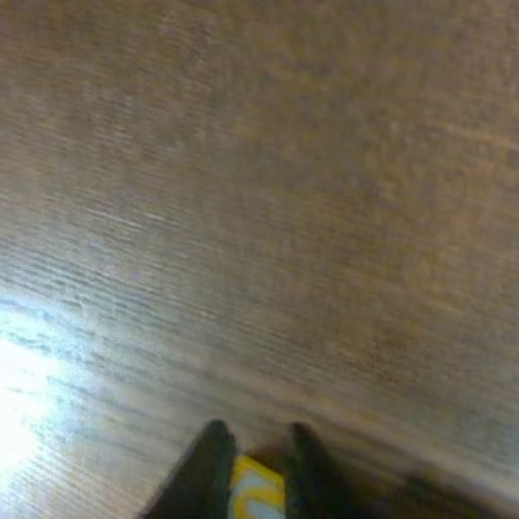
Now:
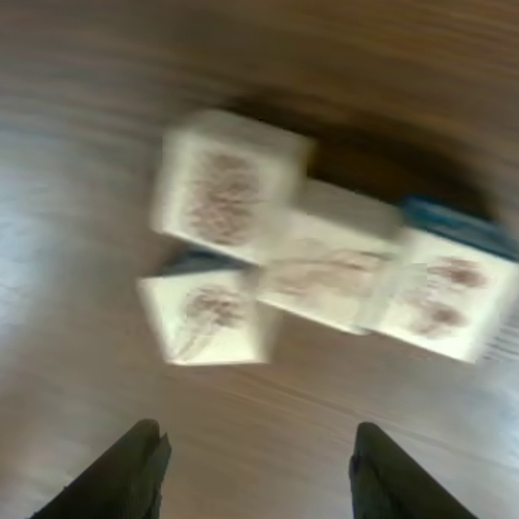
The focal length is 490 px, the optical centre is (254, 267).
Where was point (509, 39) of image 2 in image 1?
out of view
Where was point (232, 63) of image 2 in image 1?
[443, 451]
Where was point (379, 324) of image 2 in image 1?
out of view
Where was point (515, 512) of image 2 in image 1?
out of view
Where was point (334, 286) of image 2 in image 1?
out of view
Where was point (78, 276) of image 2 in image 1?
out of view
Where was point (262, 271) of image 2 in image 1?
out of view
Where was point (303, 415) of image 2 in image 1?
out of view
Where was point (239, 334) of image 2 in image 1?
out of view
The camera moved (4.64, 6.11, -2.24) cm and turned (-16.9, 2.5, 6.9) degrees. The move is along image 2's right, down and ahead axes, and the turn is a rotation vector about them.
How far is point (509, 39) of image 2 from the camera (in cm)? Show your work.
Same point in image 1: out of view, so can't triangulate
Depth by eye ≈ 12.2 cm
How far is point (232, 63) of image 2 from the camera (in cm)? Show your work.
Same point in image 1: (443, 451)
Lens distortion: small
With the camera's turn undone = (443, 451) rotated by (16.9, -2.5, -6.9) degrees = (420, 277)
Parallax in y = 277 - 63 = 214 px
Pixels from centre = 277 - 267 = 10 px
Depth = (focal length * move down - pixels from centre * move ahead) / parallax = (490 * 6.11 - 10 * (-2.24)) / 214 = (2993.9 - (-22.4)) / 214 = 3016.3 / 214 = 14.1 cm
